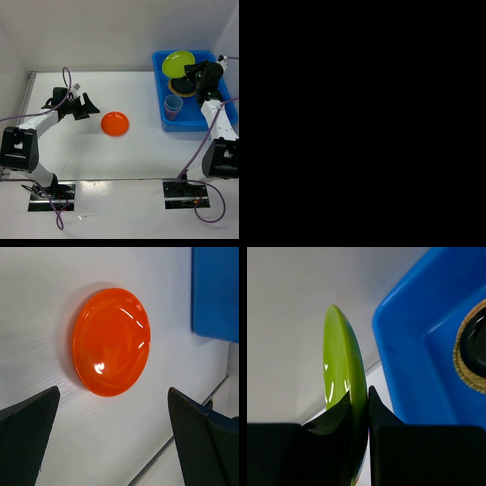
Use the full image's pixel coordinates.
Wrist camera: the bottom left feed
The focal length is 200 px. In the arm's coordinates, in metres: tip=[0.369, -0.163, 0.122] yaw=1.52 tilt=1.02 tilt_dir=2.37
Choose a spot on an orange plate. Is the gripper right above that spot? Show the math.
Orange plate: pixel (111, 341)
Going straight down, the gripper lands at: (46, 370)
Offset right in the picture ≈ 0.096 m
Offset up in the picture ≈ 0.029 m
Picture right, in the arm's axes = (cos(yaw), sin(yaw)) = (cos(1.52), sin(1.52)) = (0.051, 0.999)
Picture up, in the arm's axes = (-sin(yaw), cos(yaw)) = (-0.999, 0.051)
Move = offset right * picture right + offset up * picture up = 0.096 * (0.051, 0.999) + 0.029 * (-0.999, 0.051) = (-0.024, 0.097) m
New position = tip + move = (0.369, -0.163) + (-0.024, 0.097) = (0.345, -0.066) m
Distance to move = sqrt((-0.024)^2 + 0.097^2) = 0.100 m
Lined up (within 0.02 m)? 0.100 >= 0.02, so no
